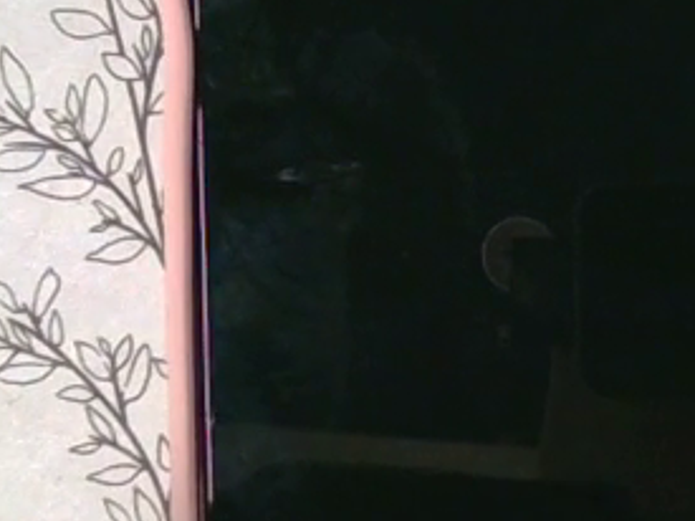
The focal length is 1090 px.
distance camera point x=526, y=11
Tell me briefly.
Close to 11.2 cm.
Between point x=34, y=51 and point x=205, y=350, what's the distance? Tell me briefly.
Best guess: 4.1 cm.
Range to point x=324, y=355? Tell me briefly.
Maybe 11.7 cm.
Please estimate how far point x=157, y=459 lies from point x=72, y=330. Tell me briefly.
About 1.8 cm apart.
